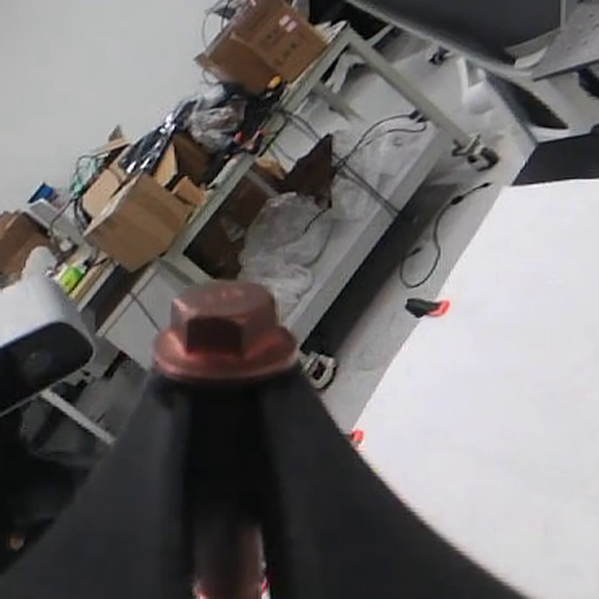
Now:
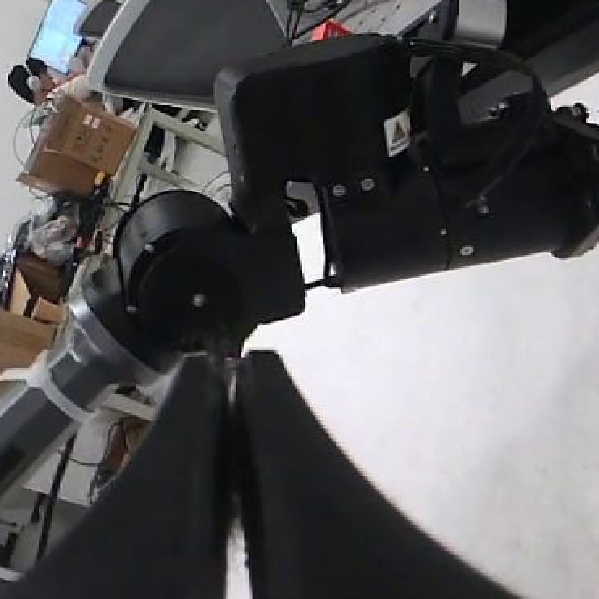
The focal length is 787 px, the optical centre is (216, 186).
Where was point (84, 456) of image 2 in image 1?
hidden
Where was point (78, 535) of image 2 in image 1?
on the gripper
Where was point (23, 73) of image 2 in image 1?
out of view
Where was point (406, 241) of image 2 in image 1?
moved
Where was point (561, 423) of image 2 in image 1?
out of view
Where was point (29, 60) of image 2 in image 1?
out of view
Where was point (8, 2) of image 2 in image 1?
out of view
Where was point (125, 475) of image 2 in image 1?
on the gripper
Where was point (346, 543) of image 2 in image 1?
on the gripper
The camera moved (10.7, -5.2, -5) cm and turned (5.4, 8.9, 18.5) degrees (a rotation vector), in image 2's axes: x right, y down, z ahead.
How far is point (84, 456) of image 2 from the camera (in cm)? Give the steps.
Same point in image 1: hidden, so can't triangulate
Depth ~ 266.0 cm
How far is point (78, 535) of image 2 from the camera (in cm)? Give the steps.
Same point in image 1: it moves with the camera, so can't triangulate
Depth ~ 7.7 cm
